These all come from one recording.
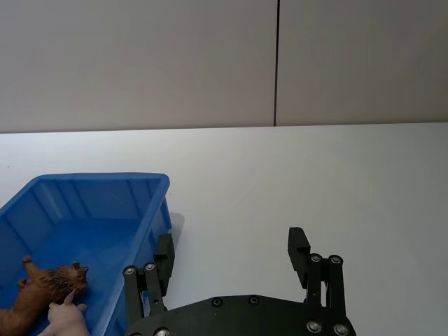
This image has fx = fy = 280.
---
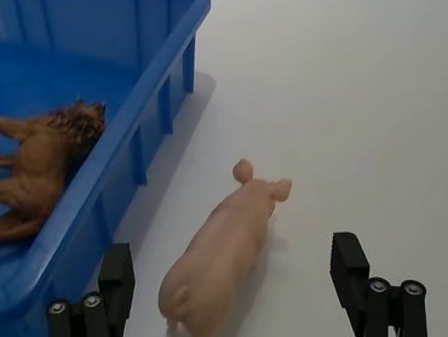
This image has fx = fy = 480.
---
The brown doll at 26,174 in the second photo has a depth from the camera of 25.0 cm.
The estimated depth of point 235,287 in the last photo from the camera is 20.3 cm.
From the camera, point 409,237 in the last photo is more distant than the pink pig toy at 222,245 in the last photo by 7.0 cm.
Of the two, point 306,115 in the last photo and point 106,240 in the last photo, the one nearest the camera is point 106,240 in the last photo.
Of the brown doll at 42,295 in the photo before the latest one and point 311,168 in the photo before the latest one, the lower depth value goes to the brown doll at 42,295 in the photo before the latest one.
